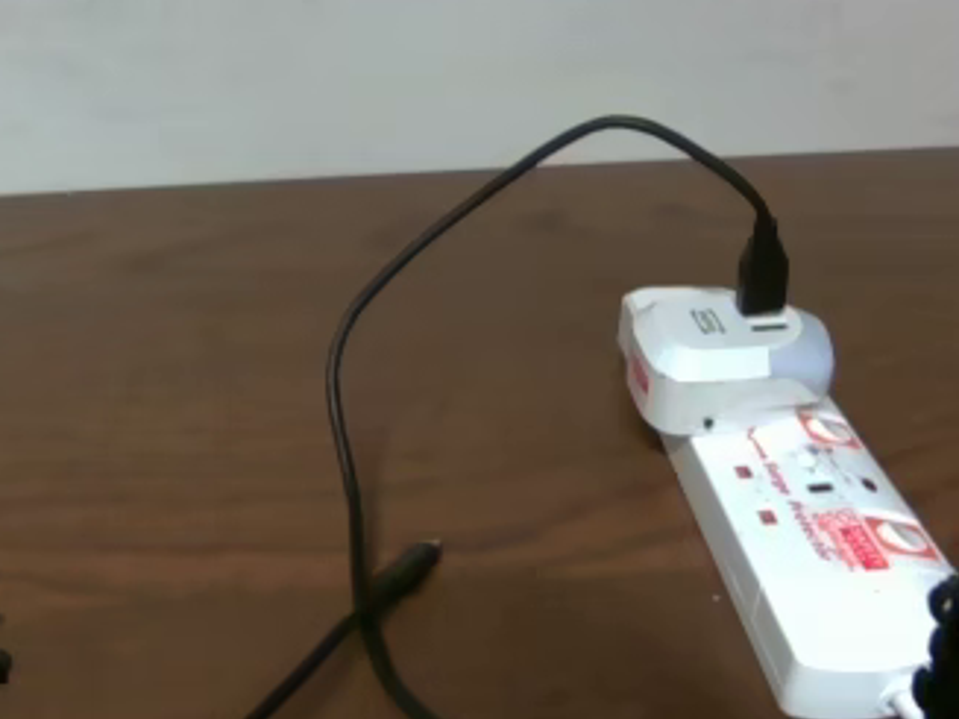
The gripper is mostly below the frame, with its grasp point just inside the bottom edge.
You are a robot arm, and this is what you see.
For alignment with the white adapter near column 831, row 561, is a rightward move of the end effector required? Yes.
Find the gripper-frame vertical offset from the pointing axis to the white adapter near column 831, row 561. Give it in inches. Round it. Down by 4 inches.
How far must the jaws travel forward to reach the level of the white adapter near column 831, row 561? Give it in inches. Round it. 6 inches.
